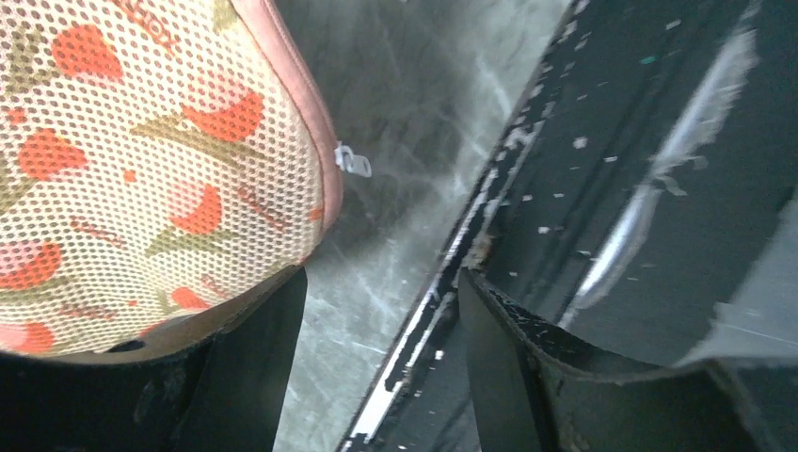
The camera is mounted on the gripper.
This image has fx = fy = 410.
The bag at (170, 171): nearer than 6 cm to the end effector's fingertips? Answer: No.
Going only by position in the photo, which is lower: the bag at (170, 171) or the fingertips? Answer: The fingertips.
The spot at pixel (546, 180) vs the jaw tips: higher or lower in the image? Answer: Higher.
